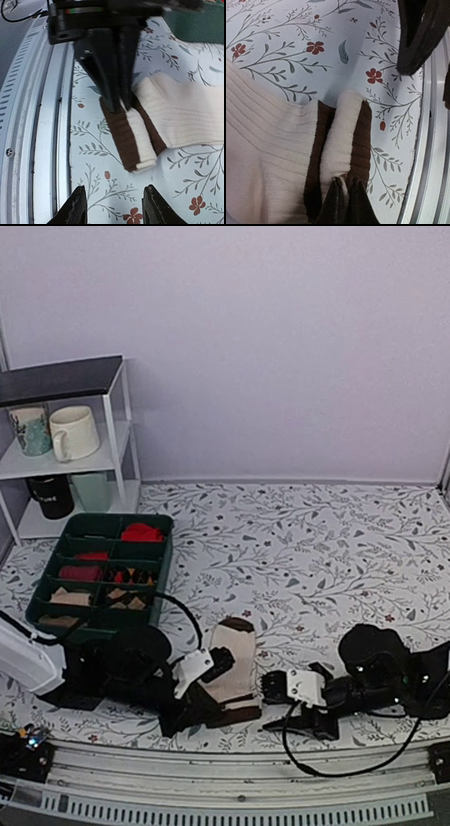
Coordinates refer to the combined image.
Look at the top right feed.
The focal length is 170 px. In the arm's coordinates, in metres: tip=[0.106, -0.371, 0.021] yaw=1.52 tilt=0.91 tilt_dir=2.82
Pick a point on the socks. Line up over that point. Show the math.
Socks: at (250, 136)
Going straight down, the gripper lands at: (339, 186)
Error right in the picture ≈ -0.064 m
Error up in the picture ≈ 0.030 m
Picture right, in the arm's axes = (cos(yaw), sin(yaw)) = (cos(1.52), sin(1.52)) = (0.051, 0.999)
Picture up, in the arm's axes = (-sin(yaw), cos(yaw)) = (-0.999, 0.051)
Move = error right × picture right + error up × picture up = -0.064 × (0.051, 0.999) + 0.030 × (-0.999, 0.051) = (-0.033, -0.062) m
New position = tip + move = (0.106, -0.371) + (-0.033, -0.062) = (0.073, -0.433) m
Length of the move = √((-0.033)² + (-0.062)²) = 0.070 m
Lined up to begin with (within 0.02 m)? 0.070 ≥ 0.02, so no
